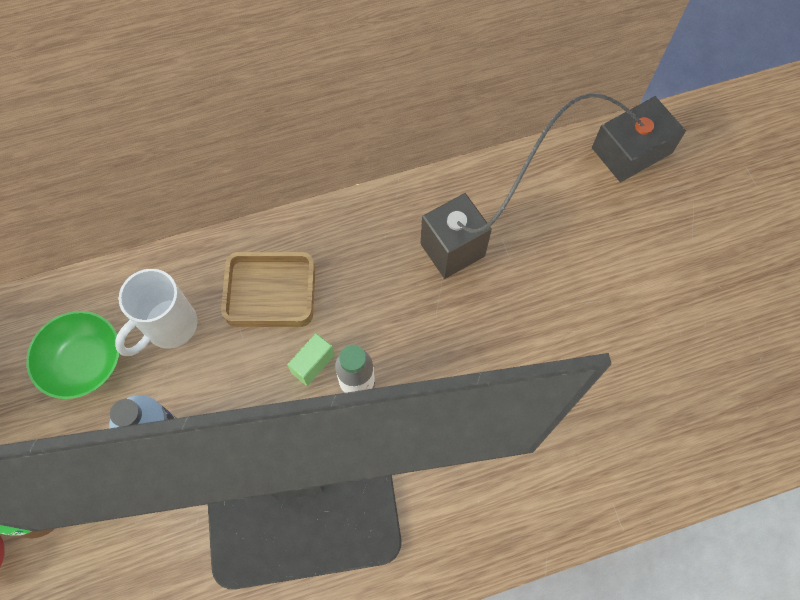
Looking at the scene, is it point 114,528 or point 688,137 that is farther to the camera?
point 688,137

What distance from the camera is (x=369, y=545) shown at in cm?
87.0

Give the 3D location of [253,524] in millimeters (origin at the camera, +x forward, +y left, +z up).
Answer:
(879, 171, -262)

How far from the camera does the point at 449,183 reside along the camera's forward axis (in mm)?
1061

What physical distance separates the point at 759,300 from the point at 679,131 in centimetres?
25.0

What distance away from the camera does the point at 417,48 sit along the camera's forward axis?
1.273 meters

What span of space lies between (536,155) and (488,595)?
59.4cm

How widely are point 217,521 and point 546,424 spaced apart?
17.07 inches

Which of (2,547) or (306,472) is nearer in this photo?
(306,472)

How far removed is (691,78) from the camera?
2014mm

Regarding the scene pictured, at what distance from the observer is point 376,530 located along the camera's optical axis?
87.7 cm

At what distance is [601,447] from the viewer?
3.026 feet

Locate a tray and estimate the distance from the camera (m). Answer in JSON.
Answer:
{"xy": [268, 289], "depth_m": 0.997}

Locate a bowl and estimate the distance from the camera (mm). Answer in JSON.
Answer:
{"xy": [72, 355], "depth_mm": 962}

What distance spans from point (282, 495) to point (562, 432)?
347 mm

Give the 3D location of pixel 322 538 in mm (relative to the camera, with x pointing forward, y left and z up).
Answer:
(873, 90, -276)

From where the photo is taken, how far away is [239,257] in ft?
3.278

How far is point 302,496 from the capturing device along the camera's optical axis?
0.891 m
